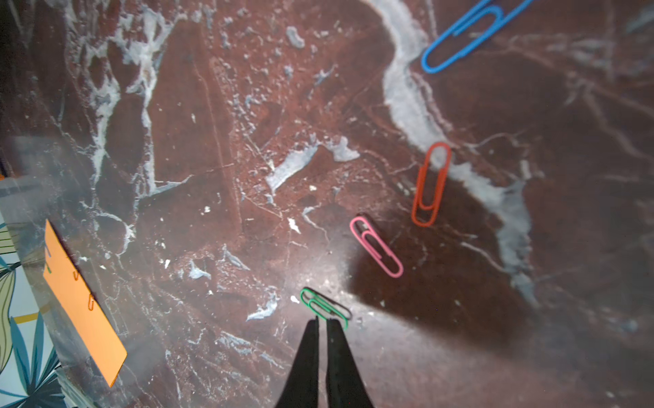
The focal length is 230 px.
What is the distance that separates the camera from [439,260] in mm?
85

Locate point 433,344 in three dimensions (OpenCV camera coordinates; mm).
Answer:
(46, 55, 94)

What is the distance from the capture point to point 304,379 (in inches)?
2.54

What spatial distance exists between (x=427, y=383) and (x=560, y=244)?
73 mm

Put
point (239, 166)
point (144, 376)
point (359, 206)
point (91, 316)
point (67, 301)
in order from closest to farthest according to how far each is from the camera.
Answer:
point (359, 206) → point (239, 166) → point (144, 376) → point (91, 316) → point (67, 301)

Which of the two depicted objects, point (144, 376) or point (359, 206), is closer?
point (359, 206)

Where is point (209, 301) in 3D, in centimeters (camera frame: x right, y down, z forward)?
(-8.1, 6.8, 16.7)

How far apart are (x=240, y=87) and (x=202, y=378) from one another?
225 millimetres

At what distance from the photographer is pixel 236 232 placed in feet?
0.448

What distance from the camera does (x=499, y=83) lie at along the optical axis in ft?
0.219

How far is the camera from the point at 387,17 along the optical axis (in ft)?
0.251

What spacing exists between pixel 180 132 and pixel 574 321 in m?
0.193

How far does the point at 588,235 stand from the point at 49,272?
609mm

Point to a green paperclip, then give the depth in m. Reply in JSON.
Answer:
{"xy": [324, 305], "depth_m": 0.116}

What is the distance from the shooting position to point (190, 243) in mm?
163

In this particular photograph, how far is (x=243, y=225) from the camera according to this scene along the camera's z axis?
13.2cm

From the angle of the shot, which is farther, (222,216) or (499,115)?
(222,216)

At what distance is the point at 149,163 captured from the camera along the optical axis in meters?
0.166
